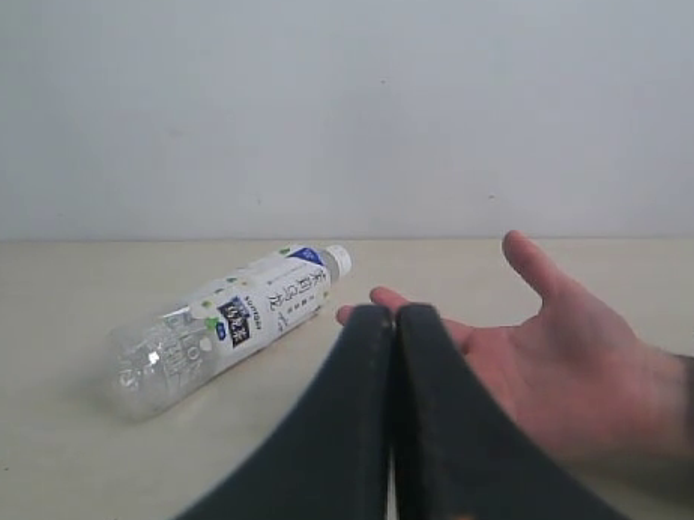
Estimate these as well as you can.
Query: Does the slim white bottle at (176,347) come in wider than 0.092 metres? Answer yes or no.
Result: No.
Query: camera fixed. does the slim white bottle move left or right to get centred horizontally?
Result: Right.
